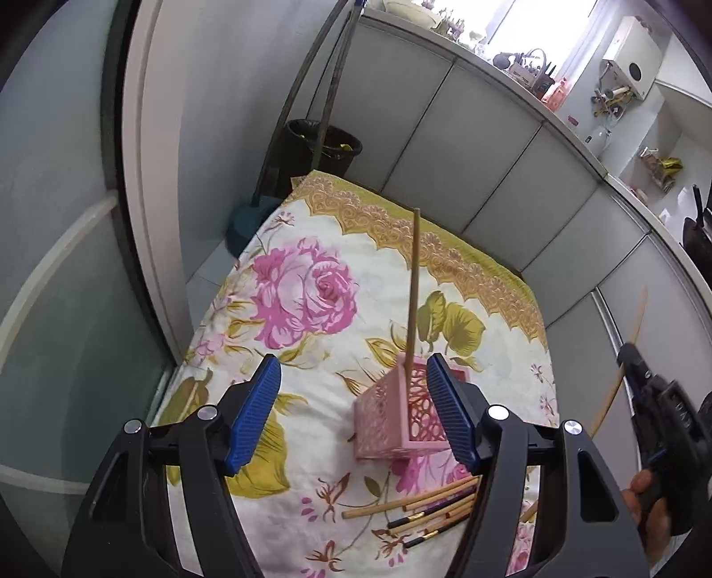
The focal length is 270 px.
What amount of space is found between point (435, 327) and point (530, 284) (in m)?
1.01

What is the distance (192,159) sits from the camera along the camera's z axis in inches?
15.59

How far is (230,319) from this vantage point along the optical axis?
27.5cm

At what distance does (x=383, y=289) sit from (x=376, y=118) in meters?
0.78

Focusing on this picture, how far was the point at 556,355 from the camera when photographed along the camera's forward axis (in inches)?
31.95

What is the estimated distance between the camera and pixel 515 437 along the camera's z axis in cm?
6.0

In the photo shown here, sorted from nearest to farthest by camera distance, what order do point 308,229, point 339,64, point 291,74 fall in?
point 308,229, point 339,64, point 291,74

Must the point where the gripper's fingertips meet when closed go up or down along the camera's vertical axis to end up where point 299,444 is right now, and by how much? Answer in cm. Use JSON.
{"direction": "down", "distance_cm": 10.8}

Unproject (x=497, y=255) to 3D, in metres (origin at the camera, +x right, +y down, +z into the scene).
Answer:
(0.669, -0.169, 1.172)

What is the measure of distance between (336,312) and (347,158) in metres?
0.60

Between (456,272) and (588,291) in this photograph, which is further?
(588,291)

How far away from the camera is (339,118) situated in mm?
871

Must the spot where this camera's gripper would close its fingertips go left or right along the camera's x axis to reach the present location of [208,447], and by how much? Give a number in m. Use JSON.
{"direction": "left", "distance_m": 0.040}

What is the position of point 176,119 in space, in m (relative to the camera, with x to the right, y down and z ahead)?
(-0.161, -0.155, 0.171)

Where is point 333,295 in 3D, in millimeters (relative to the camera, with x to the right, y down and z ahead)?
(-28, 5, 347)

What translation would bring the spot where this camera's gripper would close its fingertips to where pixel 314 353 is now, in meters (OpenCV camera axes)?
(-0.045, 0.033, 0.160)

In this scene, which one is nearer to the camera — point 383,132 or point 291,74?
point 291,74

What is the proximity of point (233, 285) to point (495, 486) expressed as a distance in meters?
0.32

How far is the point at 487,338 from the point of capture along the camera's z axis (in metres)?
0.42

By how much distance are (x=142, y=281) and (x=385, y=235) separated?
0.37 metres

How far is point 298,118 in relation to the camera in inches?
30.62

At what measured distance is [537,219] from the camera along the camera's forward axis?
97.9cm

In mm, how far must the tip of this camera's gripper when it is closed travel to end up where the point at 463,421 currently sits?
66

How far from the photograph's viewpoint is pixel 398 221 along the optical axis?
1.647 ft

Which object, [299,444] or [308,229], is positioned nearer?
[299,444]

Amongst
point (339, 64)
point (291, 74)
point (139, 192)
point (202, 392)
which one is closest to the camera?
point (139, 192)

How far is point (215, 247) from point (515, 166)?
1.09 metres
